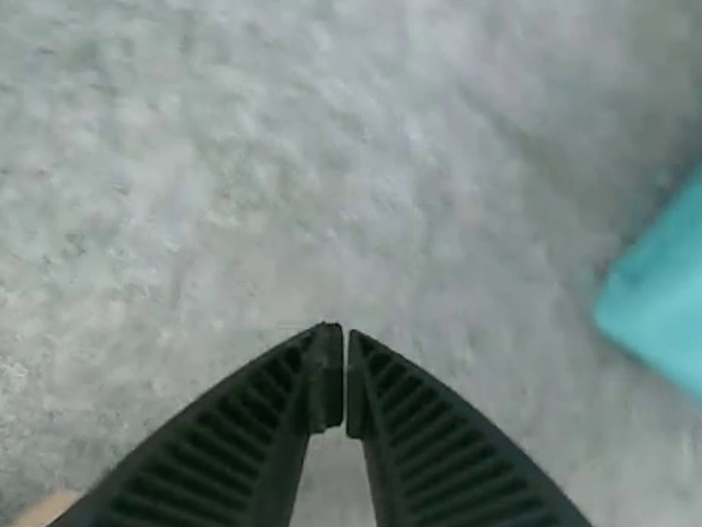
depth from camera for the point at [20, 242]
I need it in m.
0.22 metres

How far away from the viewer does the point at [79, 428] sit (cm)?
24 centimetres

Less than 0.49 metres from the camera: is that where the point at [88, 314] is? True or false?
True

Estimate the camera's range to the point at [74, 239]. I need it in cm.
22 centimetres

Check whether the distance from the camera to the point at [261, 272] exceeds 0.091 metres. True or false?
True

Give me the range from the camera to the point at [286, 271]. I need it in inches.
9 inches

